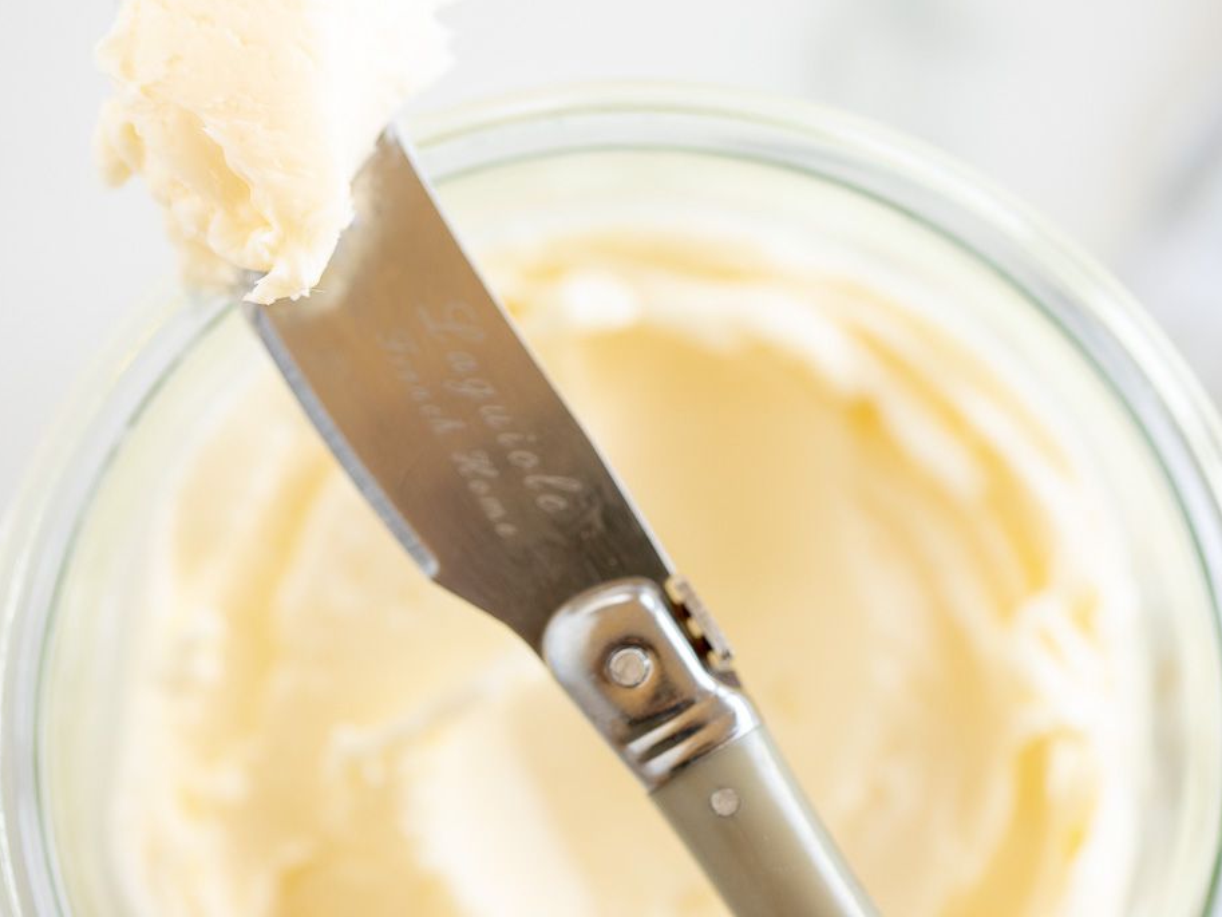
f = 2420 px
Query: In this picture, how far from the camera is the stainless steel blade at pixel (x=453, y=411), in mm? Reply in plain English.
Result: It's 215 mm away.
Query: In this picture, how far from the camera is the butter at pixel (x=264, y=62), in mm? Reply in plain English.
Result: It's 201 mm away.
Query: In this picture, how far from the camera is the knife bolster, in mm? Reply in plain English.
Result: It's 207 mm away.
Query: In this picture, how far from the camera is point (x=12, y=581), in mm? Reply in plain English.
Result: It's 245 mm away.
